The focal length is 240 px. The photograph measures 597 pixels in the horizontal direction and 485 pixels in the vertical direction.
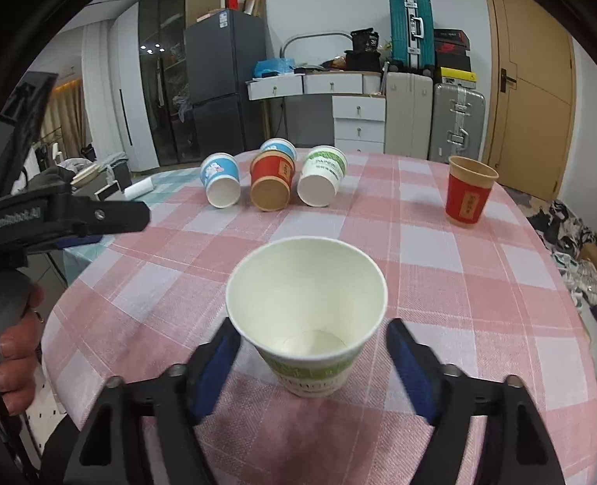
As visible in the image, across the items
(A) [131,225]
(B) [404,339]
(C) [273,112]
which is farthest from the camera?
(C) [273,112]

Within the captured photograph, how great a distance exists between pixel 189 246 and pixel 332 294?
230 mm

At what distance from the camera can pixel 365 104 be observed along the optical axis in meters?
1.429

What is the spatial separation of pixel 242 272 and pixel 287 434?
10.8 centimetres

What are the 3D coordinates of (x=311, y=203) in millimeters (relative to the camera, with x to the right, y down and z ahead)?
(18, -57, 342)

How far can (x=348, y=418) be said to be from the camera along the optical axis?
4.75 inches

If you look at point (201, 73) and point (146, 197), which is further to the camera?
point (201, 73)

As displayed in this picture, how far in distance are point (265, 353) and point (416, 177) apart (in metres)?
0.457

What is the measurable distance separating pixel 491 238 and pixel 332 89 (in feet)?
5.274

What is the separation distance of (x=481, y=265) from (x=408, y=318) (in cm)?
13.2

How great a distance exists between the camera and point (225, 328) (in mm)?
100

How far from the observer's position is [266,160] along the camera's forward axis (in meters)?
0.352

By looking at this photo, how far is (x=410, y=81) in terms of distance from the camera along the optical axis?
120.2 centimetres

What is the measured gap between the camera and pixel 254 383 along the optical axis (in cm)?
14.8

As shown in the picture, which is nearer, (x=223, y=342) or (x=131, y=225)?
(x=223, y=342)

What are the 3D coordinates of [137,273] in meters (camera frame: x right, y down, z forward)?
(-0.214, 0.036, 0.263)

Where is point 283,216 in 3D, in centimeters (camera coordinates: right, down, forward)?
(-2.1, -3.6, 33.1)

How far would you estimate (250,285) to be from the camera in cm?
12.5

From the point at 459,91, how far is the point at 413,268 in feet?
5.427

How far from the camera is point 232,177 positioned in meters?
0.353

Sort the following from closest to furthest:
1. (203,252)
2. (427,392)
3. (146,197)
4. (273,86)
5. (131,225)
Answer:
(427,392) < (131,225) < (203,252) < (146,197) < (273,86)

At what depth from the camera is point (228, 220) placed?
34.0cm

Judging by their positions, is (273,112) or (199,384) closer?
(199,384)
